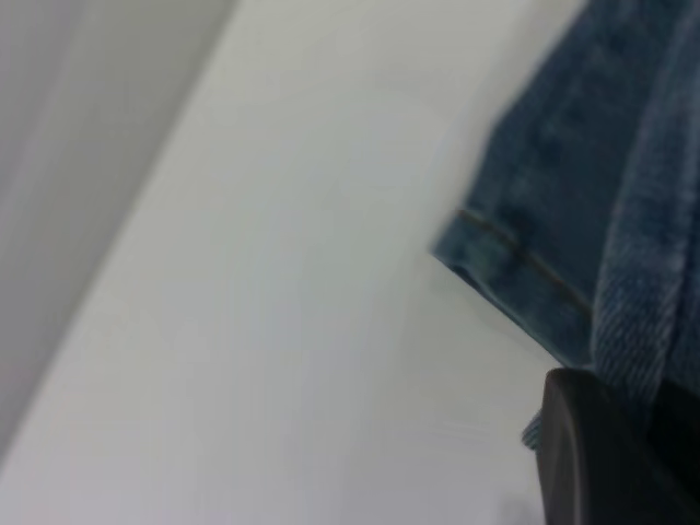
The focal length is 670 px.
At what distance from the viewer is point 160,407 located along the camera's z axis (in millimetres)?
272

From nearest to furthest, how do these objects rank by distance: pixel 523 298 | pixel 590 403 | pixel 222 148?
pixel 590 403, pixel 523 298, pixel 222 148

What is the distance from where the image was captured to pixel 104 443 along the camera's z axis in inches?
11.29

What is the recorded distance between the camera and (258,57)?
27.0 centimetres

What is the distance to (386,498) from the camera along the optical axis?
218 mm

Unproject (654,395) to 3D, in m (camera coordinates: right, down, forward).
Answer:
(0.049, 0.021, 0.112)

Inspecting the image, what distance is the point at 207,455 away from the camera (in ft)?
0.844

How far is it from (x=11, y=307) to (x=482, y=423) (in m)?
0.249

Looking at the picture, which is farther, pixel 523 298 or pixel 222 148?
pixel 222 148

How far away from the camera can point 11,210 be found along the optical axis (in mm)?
325

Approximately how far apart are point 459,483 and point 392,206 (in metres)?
0.093

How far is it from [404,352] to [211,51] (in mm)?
156

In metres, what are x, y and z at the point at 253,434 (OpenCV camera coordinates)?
(-0.039, 0.060, 0.248)

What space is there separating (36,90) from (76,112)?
0.019 m

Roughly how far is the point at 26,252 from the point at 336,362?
0.185 meters

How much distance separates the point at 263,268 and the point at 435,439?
0.304 ft

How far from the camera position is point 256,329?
0.831ft

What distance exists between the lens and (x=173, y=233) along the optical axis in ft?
0.924

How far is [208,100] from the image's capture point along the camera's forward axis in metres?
0.281

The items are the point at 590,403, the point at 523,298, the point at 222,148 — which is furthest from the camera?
the point at 222,148

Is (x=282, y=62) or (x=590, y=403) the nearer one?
(x=590, y=403)

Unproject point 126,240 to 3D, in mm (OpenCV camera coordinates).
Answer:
(-102, -14, 296)
